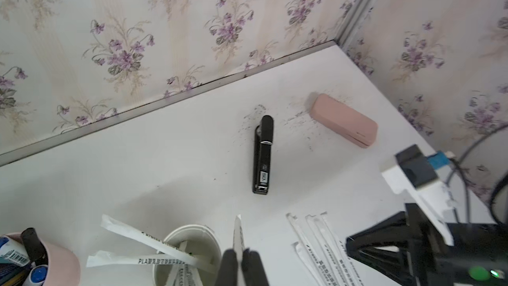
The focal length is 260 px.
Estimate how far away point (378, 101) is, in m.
0.745
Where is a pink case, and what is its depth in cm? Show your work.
Pixel: (332, 113)
Opposite edges: (314, 103), (375, 139)
Span in pixels = √((375 - 314)² + (139 - 103)²) = 71 px
Actual span ≈ 16.6 cm
Depth = focal length · actual span / span in pixels = 260 · 16.6 / 71 = 60.8 cm
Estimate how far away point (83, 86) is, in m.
0.501
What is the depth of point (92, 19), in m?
0.427
